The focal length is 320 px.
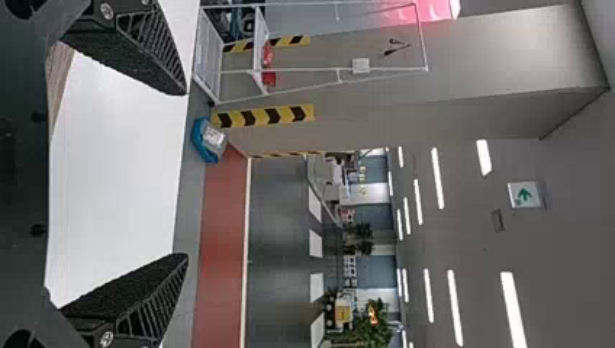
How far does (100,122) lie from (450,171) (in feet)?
19.313

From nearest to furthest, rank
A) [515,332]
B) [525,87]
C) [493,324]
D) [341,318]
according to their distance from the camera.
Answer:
[525,87]
[515,332]
[493,324]
[341,318]

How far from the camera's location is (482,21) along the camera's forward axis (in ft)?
7.343

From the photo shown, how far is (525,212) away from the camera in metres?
3.081

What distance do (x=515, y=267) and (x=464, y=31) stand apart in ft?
8.415

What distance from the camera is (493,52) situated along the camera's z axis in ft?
7.087

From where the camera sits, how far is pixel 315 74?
2354mm

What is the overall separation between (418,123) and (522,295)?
89.89 inches

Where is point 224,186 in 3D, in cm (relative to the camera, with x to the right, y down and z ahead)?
(-74.0, 11.4, 264.3)

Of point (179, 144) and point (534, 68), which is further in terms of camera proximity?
point (534, 68)

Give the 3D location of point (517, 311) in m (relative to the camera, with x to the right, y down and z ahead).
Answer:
(2.208, 1.493, 3.363)

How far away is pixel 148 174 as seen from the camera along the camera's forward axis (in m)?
0.451

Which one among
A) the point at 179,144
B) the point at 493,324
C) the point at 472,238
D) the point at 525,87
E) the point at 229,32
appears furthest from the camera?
the point at 472,238

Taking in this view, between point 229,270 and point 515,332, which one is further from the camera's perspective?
point 515,332

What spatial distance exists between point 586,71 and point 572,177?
0.808m

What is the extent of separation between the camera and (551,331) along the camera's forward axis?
109.47 inches

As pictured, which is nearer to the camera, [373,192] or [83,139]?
[83,139]

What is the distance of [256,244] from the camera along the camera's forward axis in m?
3.335

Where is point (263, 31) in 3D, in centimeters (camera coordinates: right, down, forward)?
(-35.5, -102.4, 226.9)

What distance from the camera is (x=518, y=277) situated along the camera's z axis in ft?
10.888

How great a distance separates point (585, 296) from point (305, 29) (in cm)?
293.9

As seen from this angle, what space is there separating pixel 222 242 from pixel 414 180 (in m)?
7.544

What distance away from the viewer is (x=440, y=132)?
263.3 centimetres
